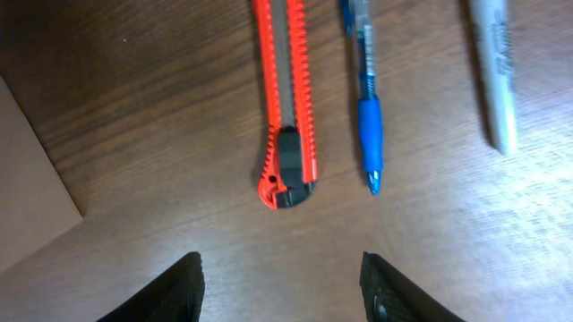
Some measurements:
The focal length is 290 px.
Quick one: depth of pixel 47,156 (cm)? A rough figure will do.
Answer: From where the picture was taken, pixel 47,156 is about 22 cm away.
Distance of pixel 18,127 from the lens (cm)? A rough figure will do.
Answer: Pixel 18,127 sits 21 cm from the camera.
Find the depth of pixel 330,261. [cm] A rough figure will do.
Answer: Pixel 330,261 is at a depth of 20 cm.
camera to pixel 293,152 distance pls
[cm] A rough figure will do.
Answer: Along the camera's viewing axis, pixel 293,152 is 17 cm out.
